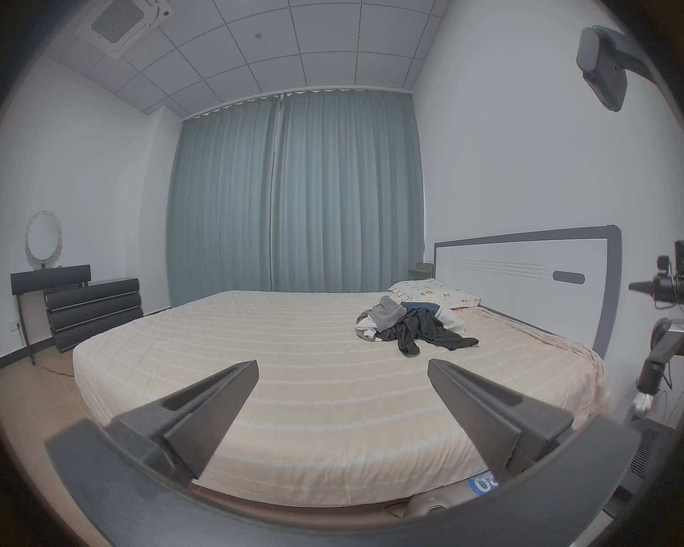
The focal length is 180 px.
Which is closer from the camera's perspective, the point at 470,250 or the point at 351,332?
the point at 351,332

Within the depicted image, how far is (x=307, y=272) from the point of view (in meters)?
1.99

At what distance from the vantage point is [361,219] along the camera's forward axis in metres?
1.93

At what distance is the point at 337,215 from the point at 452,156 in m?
1.24

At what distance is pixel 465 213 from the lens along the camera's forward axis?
3.829ft

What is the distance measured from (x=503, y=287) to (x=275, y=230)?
6.711 feet

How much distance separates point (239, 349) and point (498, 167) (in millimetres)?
1560

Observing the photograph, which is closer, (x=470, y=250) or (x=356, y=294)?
(x=470, y=250)

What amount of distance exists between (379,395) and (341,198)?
187.3 cm

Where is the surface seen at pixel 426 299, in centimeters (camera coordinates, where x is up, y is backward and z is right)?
(-16.2, -106.4, 52.2)

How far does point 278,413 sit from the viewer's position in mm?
330

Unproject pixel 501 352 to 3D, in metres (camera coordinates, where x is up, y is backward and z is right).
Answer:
(-0.282, -0.493, 0.567)

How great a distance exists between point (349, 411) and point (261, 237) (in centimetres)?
197.3

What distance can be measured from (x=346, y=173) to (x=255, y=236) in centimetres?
123.5

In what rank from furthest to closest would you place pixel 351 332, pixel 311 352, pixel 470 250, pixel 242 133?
pixel 242 133 > pixel 470 250 > pixel 351 332 > pixel 311 352

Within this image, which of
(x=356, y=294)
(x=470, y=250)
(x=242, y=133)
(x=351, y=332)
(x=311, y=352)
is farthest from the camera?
(x=242, y=133)

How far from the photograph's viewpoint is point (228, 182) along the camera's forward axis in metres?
1.89

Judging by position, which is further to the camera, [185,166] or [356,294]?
[185,166]

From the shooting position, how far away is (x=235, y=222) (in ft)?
6.37

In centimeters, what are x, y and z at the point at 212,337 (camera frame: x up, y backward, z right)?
(-26.9, -65.7, -54.0)

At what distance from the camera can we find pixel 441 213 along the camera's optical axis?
5.016 ft

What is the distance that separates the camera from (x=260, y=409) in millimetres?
338

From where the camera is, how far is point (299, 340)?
0.70 metres
